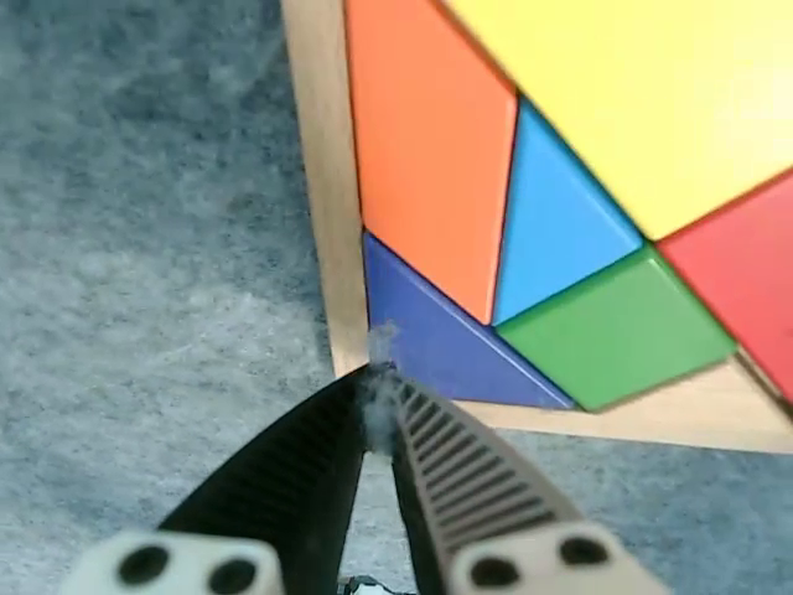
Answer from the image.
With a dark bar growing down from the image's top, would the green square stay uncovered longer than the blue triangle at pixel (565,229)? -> yes
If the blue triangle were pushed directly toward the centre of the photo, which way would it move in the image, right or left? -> left
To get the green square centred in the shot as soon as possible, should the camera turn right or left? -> right
